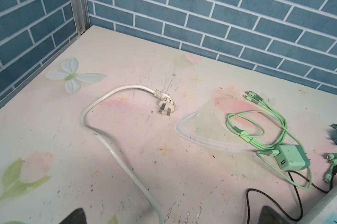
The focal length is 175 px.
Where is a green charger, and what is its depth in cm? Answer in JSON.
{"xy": [291, 159], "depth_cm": 31.7}
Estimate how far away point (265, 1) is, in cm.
44.3
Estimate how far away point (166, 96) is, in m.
0.36
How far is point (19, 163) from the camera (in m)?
0.26
